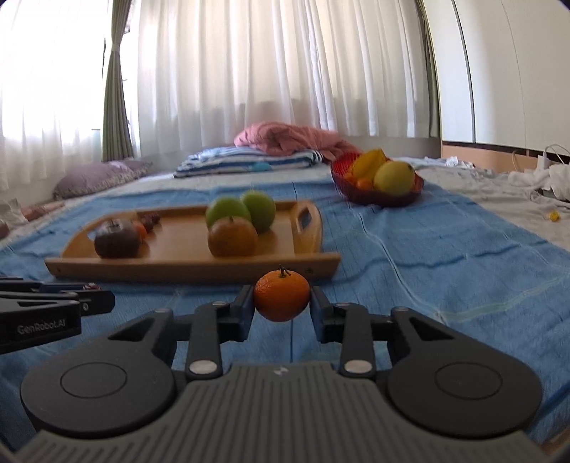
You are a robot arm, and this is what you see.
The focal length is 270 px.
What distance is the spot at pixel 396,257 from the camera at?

0.269 m

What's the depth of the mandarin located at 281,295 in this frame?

0.123 m

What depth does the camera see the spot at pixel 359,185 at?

0.518 m

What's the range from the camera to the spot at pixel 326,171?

1.054 m

